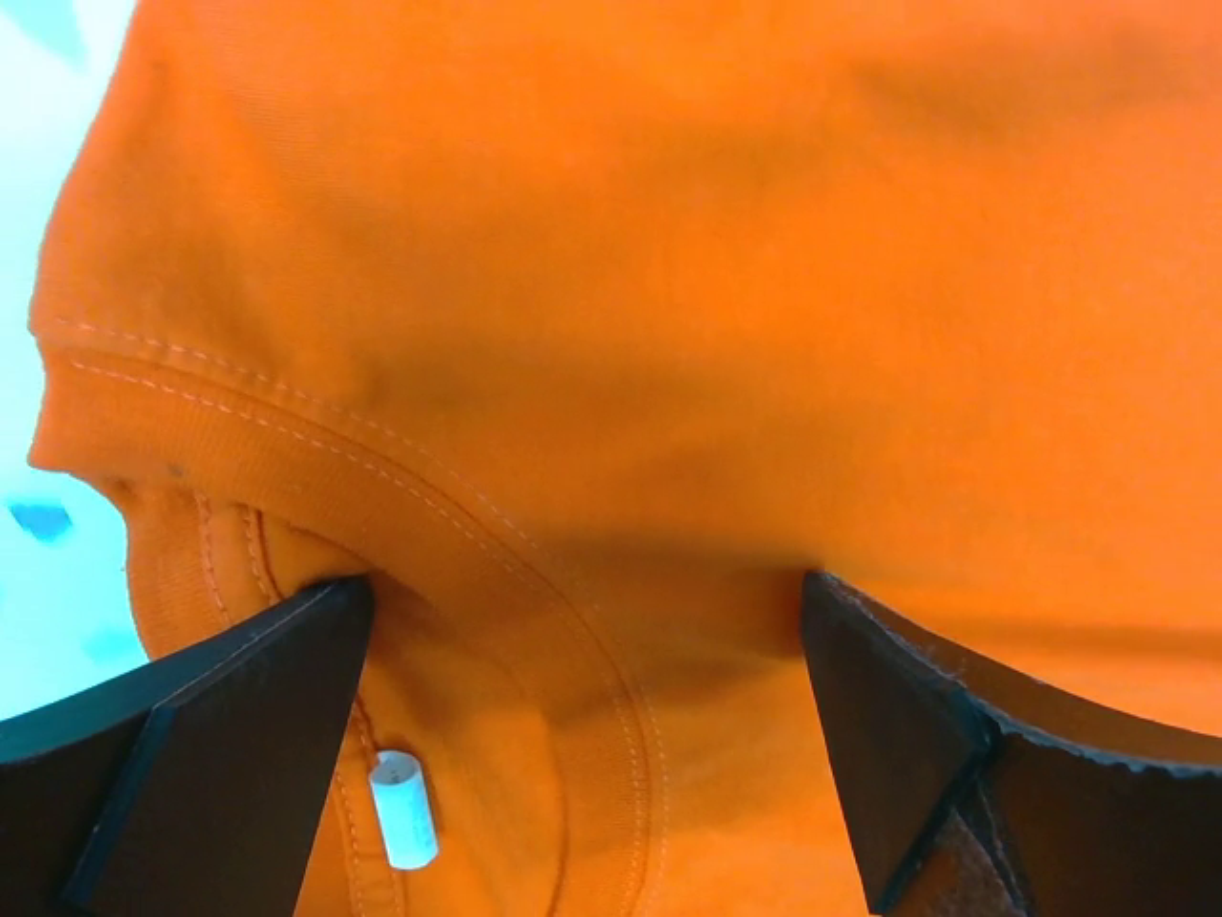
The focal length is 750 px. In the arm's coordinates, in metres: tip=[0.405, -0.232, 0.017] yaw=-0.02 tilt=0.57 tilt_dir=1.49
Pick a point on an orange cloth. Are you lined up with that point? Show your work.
Orange cloth: at (583, 319)
Going straight down, the gripper lands at: (582, 587)
Offset right in the picture ~ 0.000 m
Offset up in the picture ~ 0.052 m
Picture right, in the arm's axes = (cos(yaw), sin(yaw)) = (cos(-0.02), sin(-0.02)) = (1.000, -0.020)
Picture up, in the arm's axes = (-sin(yaw), cos(yaw)) = (0.020, 1.000)
Move = offset right * picture right + offset up * picture up = 0.000 * (1.000, -0.020) + 0.052 * (0.020, 1.000) = (0.001, 0.052) m
Goal = tip + move = (0.405, -0.232) + (0.001, 0.052) = (0.406, -0.180) m
Length of the move = sqrt(0.001**2 + 0.052**2) = 0.052 m
Lined up (within 0.02 m)? 0.052 >= 0.02, so no
